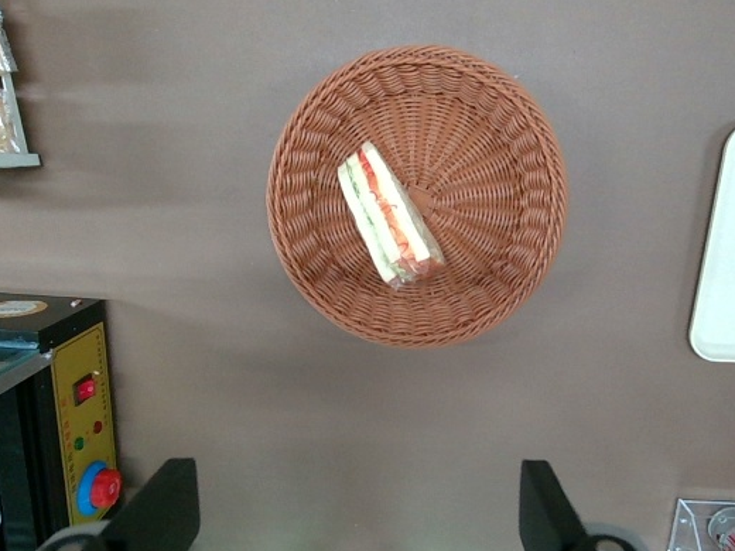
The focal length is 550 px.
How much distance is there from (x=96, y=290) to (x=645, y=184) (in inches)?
24.52

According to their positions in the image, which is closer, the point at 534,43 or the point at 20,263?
the point at 534,43

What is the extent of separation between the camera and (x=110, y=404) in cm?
66.6

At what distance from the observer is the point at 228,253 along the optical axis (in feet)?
2.055

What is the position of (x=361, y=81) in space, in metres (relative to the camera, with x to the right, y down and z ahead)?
(-0.005, -0.185, 0.530)

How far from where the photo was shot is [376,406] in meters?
0.653

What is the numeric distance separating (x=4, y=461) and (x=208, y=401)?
0.204 metres

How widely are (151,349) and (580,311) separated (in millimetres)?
500

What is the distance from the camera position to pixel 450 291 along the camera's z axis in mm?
599

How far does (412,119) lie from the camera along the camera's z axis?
0.562 m

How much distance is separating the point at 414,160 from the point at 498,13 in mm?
165

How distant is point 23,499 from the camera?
578 mm

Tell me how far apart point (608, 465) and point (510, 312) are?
0.854ft

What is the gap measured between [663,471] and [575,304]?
247 millimetres

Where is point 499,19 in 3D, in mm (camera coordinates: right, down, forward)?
(132, -256, 545)

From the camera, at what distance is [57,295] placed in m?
0.655

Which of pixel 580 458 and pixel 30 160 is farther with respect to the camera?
pixel 580 458

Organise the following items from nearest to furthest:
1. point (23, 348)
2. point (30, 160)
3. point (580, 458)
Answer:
point (23, 348) < point (30, 160) < point (580, 458)

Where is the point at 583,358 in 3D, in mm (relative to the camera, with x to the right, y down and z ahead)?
(250, 96, 617)

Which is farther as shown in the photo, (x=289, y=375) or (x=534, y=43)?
(x=289, y=375)

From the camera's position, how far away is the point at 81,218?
632mm

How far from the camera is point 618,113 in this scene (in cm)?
55.4

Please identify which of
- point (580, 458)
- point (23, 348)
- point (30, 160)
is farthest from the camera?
point (580, 458)
